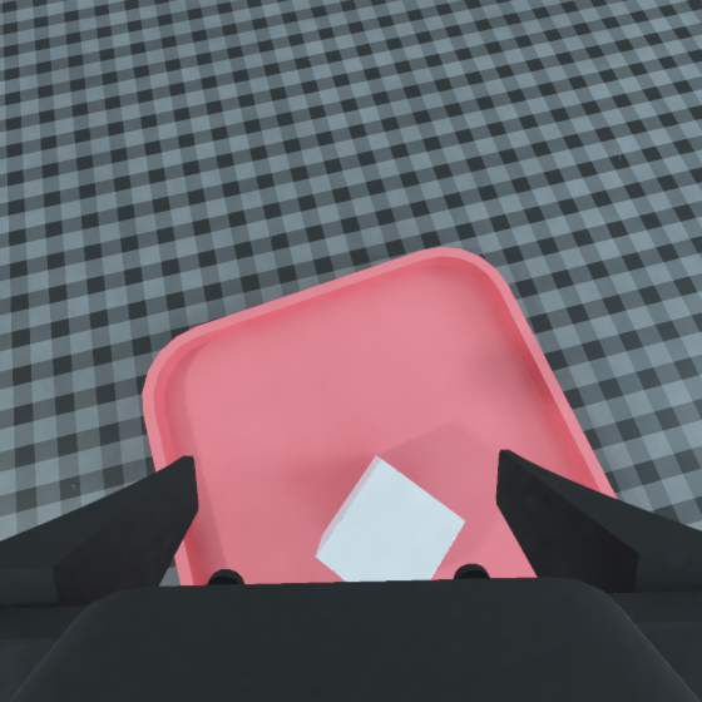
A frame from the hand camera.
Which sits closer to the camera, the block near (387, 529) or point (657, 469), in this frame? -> The nearer one is the block near (387, 529).
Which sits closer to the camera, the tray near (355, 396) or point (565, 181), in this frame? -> The nearer one is the tray near (355, 396).
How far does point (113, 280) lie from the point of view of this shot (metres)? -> Close to 0.234 m.
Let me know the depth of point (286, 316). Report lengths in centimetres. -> About 22.3 cm from the camera.
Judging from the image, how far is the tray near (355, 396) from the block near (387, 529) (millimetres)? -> approx 76 mm
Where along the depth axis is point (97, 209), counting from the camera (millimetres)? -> It's roughly 247 mm from the lens.
